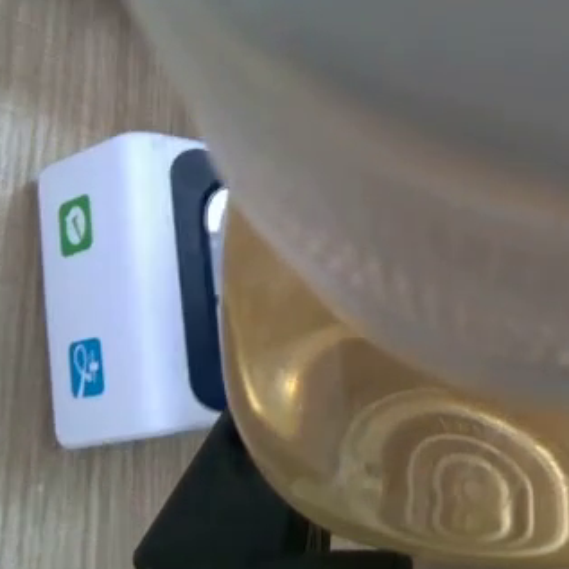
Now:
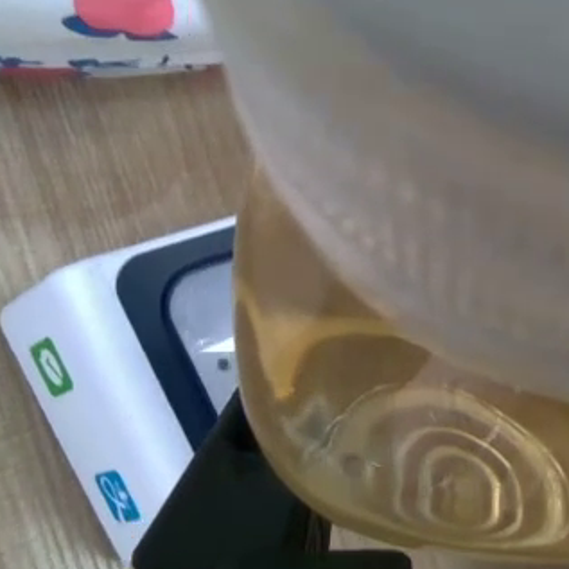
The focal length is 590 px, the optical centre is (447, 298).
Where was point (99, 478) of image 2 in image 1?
[74, 346]
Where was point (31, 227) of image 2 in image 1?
[96, 115]
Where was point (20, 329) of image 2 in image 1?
[59, 186]
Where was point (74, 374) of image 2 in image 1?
[97, 235]
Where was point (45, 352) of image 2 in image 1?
[76, 210]
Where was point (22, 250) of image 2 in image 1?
[81, 130]
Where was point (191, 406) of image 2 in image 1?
[196, 297]
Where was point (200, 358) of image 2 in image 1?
[219, 260]
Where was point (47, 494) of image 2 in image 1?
[12, 351]
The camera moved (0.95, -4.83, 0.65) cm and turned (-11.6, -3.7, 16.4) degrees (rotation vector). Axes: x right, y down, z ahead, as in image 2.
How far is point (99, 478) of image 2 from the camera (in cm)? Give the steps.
Match in image 1: (74, 346)
Lens distortion: small
Corrected for the turn = (74, 346) rotated by (11.6, 3.7, -16.4) degrees = (140, 322)
Disparity in y = 322 − 478 = -156 px
Pixels from centre = 322 − 298 = 24 px
Depth = (focal length × move down − pixels from centre × move ahead) / disparity = (590 × (-4.83) − 24 × 0.65) / (-156) = (-2849.7 − 15.6) / (-156) = -2865.3 / (-156) = 18.4 cm
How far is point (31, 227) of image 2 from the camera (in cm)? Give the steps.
Match in image 1: (96, 115)
Lens distortion: small
Corrected for the turn = (96, 115) rotated by (11.6, 3.7, -16.4) degrees = (69, 95)
Disparity in y = 95 − 227 = -132 px
Pixels from centre = 95 − 298 = -203 px
Depth = (focal length × move down − pixels from centre × move ahead) / disparity = (590 × (-4.83) − (-203) × 0.65) / (-132) = (-2849.7 − (-131.95)) / (-132) = -2717.75 / (-132) = 20.6 cm
